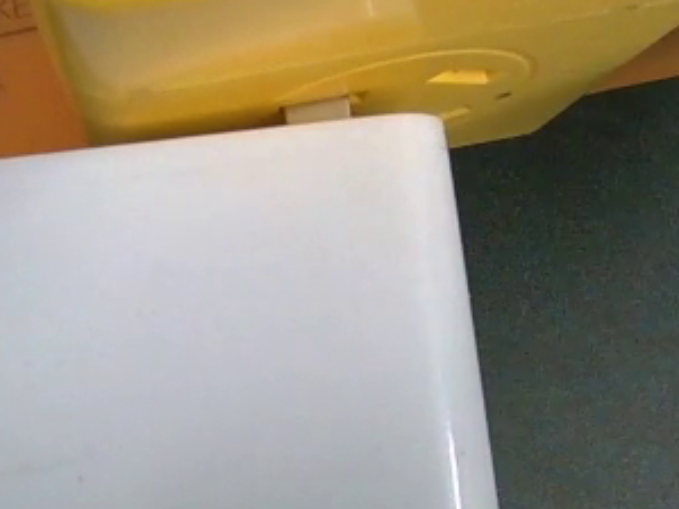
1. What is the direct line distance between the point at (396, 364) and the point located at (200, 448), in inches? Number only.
0.7
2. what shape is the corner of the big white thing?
It's rounded.
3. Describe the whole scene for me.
A smooth, glossy white object with a rounded corner fills most of the lower left. Behind it is a yellow plastic-looking item with molded details, next to some orange material at the upper left. A dark, speckled grey-green surface shows on the right.
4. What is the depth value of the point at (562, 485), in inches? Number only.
5.9
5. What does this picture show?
It's a close-up of a shiny white panel-like object in front of a yellow molded piece, with a dark surface alongside.
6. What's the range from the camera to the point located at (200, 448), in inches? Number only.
2.8
